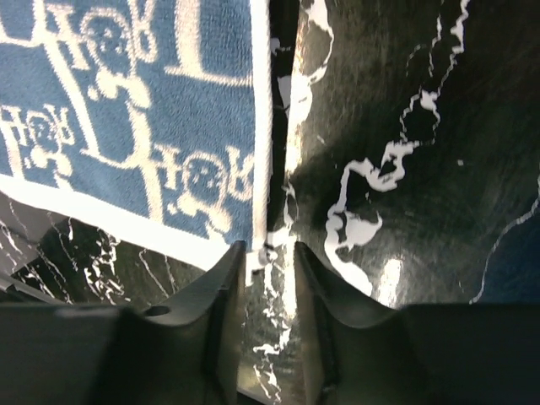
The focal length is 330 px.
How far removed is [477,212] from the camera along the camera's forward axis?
0.117 m

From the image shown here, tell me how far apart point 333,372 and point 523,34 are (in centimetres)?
9.8

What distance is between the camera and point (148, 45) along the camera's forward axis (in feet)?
0.432

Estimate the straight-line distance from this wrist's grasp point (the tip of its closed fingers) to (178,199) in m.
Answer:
0.057

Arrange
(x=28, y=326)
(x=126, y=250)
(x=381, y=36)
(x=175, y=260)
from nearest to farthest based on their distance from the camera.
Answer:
1. (x=28, y=326)
2. (x=381, y=36)
3. (x=175, y=260)
4. (x=126, y=250)

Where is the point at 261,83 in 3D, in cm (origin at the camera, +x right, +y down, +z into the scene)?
(-0.4, -4.5, 12.1)

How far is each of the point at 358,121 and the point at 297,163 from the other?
0.031 m

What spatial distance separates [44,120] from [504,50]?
0.215 metres

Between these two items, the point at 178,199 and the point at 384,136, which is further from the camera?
the point at 178,199

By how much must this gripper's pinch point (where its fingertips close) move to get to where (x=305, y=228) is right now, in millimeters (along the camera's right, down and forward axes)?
(17, -9, 7)

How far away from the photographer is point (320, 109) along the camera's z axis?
0.122 m

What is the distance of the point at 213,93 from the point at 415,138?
0.078 m

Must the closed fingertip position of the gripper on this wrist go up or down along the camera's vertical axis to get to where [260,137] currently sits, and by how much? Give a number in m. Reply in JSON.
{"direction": "up", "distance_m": 0.047}

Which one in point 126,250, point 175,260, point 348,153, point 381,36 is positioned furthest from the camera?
point 126,250

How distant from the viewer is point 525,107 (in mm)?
95

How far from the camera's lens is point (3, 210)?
0.295 metres

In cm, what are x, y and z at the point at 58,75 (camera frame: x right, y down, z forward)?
(-10.6, -6.5, 16.2)

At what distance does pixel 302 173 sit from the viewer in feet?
0.459

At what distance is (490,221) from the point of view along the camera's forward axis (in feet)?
0.384

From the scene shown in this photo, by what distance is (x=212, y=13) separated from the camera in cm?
11.4

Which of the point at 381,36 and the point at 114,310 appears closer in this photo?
the point at 114,310

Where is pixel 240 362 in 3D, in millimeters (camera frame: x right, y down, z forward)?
(-26, 123, 258)

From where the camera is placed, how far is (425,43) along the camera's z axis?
0.097m

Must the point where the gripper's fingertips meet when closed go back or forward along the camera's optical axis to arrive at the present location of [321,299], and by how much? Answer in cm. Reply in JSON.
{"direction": "back", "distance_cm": 6.7}

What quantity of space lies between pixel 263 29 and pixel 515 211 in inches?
4.15

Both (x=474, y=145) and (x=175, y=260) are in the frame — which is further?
(x=175, y=260)

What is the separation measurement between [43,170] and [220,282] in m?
0.180
